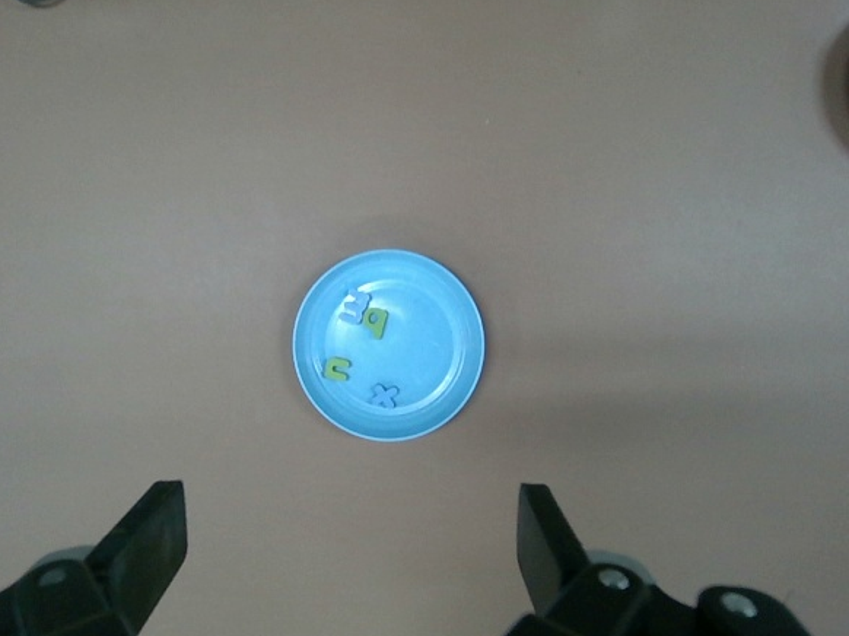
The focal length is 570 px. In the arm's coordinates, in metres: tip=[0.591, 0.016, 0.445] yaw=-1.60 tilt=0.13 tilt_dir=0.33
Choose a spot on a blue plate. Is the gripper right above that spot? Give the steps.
Blue plate: at (390, 340)
Where the gripper would land: (397, 372)
Offset right in the image ≈ -0.007 m
Offset up in the image ≈ 0.034 m
Image right, in the arm's axes = (cos(yaw), sin(yaw)) = (cos(-1.60), sin(-1.60)) = (-0.029, -1.000)
Image up, in the arm's axes = (-sin(yaw), cos(yaw)) = (1.000, -0.029)
Move = offset right × image right + offset up × image up = -0.007 × (-0.029, -1.000) + 0.034 × (1.000, -0.029) = (0.034, 0.006) m
New position = tip + move = (0.591, 0.016) + (0.034, 0.006) = (0.625, 0.022) m
Distance to move = √(0.034² + 0.006²) = 0.035 m
Lined up (within 0.02 m)? 0.035 ≥ 0.02, so no
